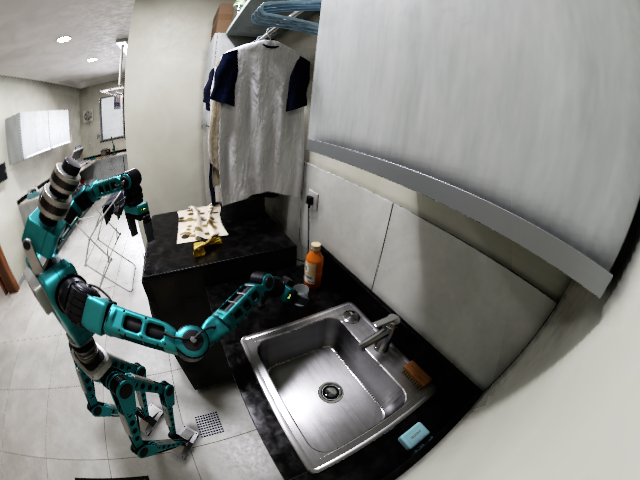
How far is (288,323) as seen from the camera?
831mm

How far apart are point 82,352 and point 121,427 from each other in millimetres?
966

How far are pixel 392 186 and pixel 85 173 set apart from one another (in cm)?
624.1

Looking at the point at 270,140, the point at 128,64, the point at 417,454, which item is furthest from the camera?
the point at 128,64

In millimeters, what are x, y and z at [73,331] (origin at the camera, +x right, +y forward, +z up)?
(-696, 403, -259)

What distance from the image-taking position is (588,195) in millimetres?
107

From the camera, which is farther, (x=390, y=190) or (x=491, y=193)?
(x=390, y=190)

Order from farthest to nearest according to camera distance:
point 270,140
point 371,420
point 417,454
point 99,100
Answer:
point 99,100
point 270,140
point 371,420
point 417,454

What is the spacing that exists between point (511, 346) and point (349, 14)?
76.6 cm

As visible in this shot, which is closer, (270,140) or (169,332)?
(169,332)

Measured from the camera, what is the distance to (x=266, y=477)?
836 mm

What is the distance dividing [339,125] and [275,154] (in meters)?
0.727

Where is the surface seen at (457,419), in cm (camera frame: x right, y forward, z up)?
(34.5, 42.9, -45.0)

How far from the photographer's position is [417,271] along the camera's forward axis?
0.679m

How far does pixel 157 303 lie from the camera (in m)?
0.866

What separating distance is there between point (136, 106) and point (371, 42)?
76.88 inches

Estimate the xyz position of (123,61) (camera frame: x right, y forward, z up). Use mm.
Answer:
(-3246, 2320, 2948)

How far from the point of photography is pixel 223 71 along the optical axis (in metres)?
0.747

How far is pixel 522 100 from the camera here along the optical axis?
13.7 cm

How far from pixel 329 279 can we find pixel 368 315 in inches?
10.50

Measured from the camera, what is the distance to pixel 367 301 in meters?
0.882

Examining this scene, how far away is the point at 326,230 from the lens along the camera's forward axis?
1.085 metres

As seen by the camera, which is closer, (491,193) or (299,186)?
(491,193)
